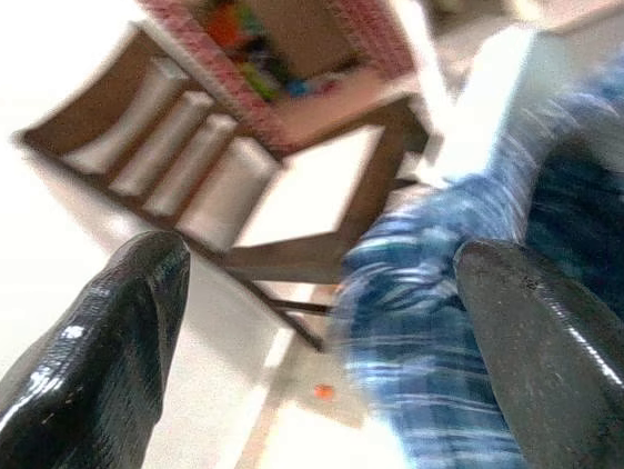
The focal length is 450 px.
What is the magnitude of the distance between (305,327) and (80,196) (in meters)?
0.604

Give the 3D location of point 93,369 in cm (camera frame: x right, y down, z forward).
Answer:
(-2.9, 1.8, 5.9)

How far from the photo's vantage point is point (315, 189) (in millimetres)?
915

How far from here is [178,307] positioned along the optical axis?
9.2cm

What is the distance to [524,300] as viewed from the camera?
3.01 inches

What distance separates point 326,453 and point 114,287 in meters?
1.048

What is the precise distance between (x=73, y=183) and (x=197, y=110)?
336mm

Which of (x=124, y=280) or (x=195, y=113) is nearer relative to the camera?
(x=124, y=280)

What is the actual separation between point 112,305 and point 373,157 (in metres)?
0.818

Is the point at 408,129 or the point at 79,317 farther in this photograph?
the point at 408,129

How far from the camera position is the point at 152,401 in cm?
7.9

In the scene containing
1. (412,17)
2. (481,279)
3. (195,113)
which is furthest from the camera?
(195,113)

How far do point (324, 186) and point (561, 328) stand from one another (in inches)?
33.01

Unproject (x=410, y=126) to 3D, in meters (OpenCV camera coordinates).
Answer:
(0.188, -0.208, 0.872)

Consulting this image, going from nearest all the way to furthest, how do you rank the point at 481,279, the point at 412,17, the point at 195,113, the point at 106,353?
1. the point at 106,353
2. the point at 481,279
3. the point at 412,17
4. the point at 195,113

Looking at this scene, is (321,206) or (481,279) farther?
(321,206)

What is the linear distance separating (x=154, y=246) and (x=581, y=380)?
7.3 centimetres

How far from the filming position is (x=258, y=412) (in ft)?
3.665

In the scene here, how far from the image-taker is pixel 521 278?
0.077 metres

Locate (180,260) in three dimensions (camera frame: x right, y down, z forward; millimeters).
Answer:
(-27, 5, 92)

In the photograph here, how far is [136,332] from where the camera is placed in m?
0.069

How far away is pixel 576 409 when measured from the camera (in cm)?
6.6

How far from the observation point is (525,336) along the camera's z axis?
0.077 meters
